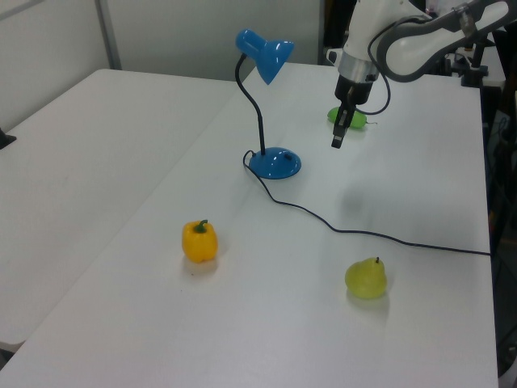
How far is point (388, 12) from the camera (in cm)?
94.2
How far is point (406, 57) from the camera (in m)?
0.88
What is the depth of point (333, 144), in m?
1.16
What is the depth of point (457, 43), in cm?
85.4
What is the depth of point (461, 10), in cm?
83.3
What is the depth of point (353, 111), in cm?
109.2
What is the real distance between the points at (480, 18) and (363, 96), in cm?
28.7
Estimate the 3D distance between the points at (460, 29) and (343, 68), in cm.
25.2
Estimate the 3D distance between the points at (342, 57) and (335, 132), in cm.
16.6
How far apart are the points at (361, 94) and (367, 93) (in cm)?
1.5
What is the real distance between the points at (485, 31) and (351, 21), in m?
0.26
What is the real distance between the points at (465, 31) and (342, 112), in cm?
30.7
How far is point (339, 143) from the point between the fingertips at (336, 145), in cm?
1.6
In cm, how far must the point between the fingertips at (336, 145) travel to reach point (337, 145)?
1.8
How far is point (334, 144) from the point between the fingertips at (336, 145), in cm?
1.8
